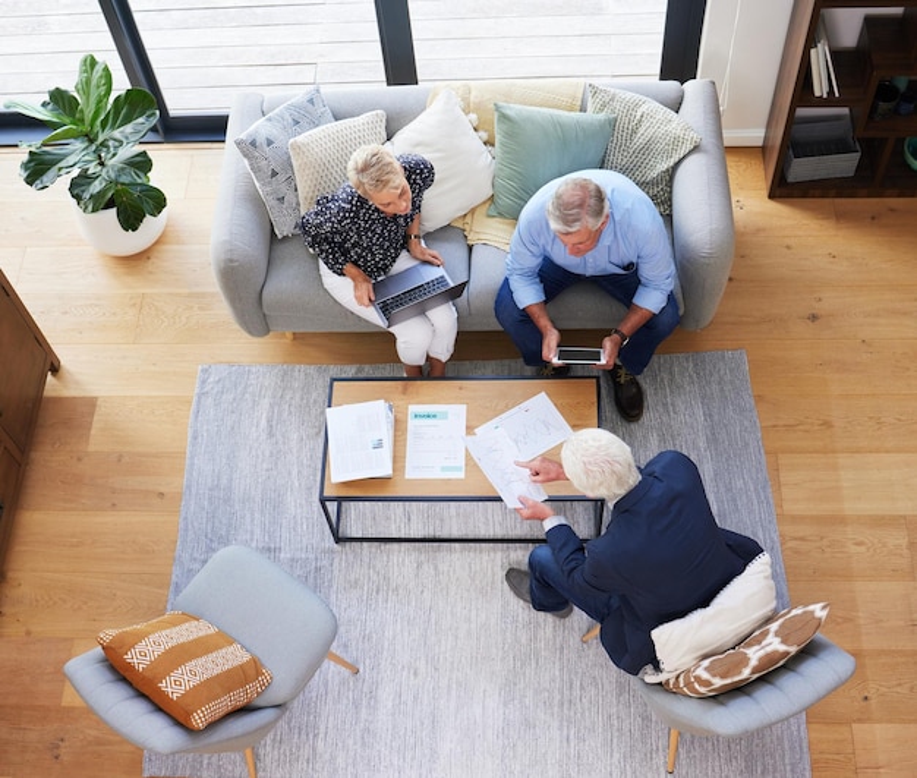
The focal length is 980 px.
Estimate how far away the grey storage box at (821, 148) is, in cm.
384.8
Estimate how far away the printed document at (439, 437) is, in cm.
299.2
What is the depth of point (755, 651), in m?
2.258
